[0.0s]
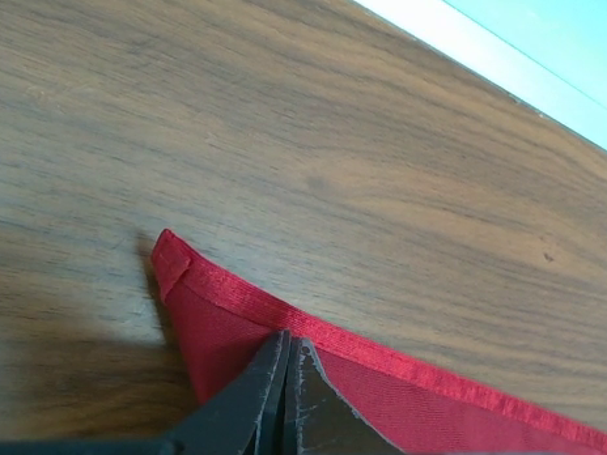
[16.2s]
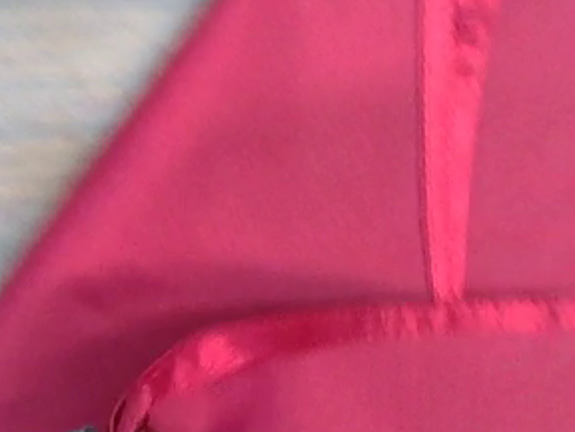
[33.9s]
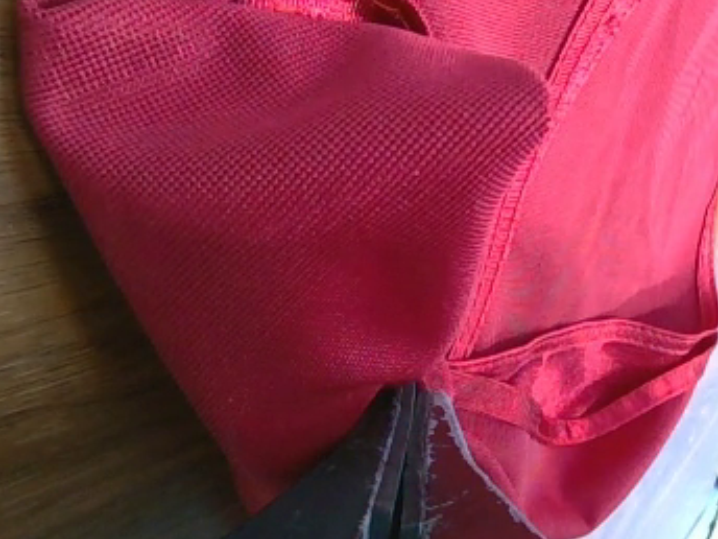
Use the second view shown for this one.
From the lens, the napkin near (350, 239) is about 208mm away.
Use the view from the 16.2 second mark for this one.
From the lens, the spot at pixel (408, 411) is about 216mm away.
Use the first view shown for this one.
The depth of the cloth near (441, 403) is 175mm.
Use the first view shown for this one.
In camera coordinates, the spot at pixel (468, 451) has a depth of 179mm.
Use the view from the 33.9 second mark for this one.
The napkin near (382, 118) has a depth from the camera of 97mm.
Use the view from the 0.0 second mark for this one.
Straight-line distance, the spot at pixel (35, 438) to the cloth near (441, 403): 126mm.
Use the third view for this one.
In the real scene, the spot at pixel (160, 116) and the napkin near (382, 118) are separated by 25mm, point to point.
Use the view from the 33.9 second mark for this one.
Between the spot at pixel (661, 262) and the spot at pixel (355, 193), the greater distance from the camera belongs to the spot at pixel (661, 262).
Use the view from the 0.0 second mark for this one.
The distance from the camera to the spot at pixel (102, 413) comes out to 127mm.
